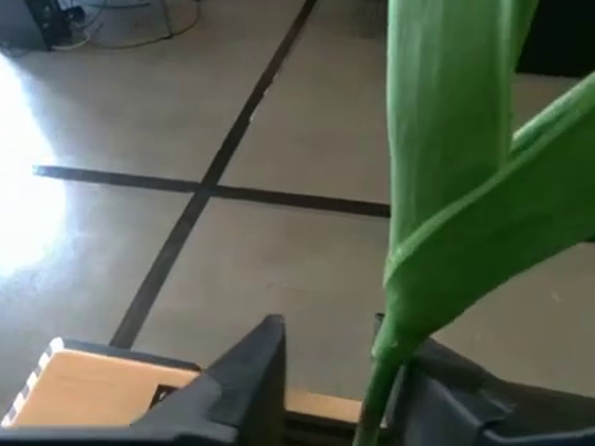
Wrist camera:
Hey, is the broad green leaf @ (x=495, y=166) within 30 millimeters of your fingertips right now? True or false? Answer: False
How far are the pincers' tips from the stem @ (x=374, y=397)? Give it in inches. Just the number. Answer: 0.8
